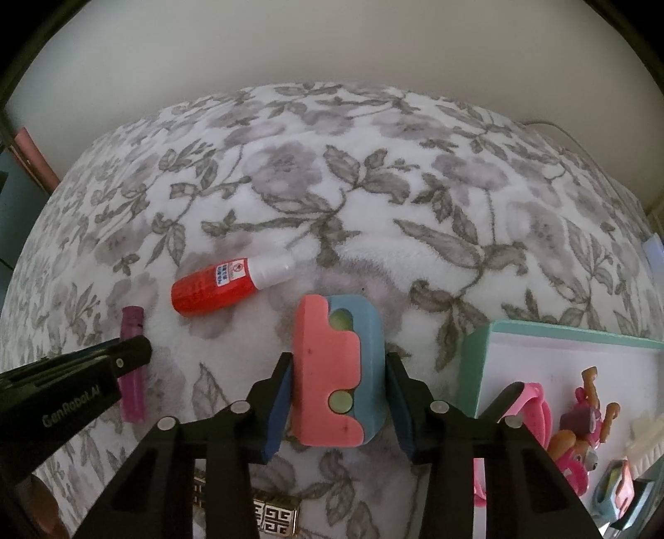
In the real scene, the red bottle @ column 216, row 290 and pixel column 402, row 489 are separated by 14.6 centimetres, point to point.
The z-distance from the camera to the teal-rimmed box @ column 477, row 353 is 10.0 centimetres.
In the real scene, the teal-rimmed box @ column 477, row 353 and pixel column 201, row 333 are separated by 15.0 centimetres, point to point.
The Euclidean distance from pixel column 327, row 400 to pixel column 364, row 298 measures 4.9 centimetres.
A string stretched from pixel column 285, row 99 to pixel column 254, row 126 would measure 6.9 centimetres.
